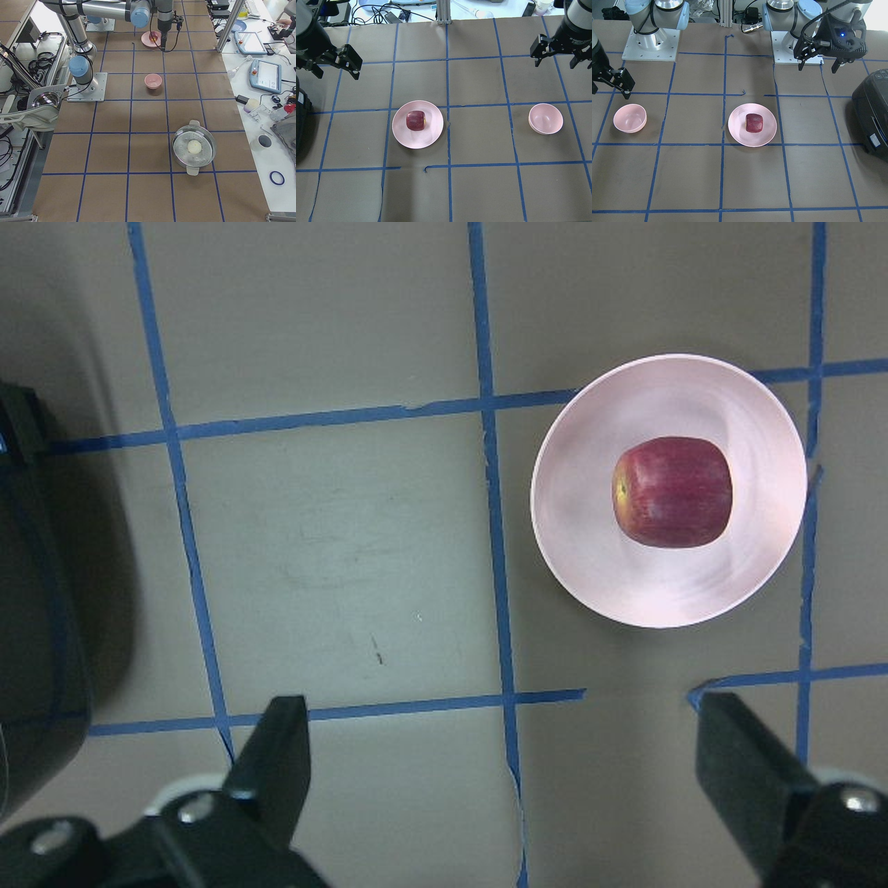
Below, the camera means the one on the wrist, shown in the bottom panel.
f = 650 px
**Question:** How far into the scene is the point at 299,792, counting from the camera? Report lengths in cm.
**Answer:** 13.7 cm

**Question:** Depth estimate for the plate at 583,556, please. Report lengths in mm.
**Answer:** 489 mm

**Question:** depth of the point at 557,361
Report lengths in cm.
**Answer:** 46.8 cm

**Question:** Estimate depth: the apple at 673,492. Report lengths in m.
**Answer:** 0.410 m

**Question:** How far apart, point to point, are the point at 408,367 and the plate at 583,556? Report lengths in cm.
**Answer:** 19.1 cm

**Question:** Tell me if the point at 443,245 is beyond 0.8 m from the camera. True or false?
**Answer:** False

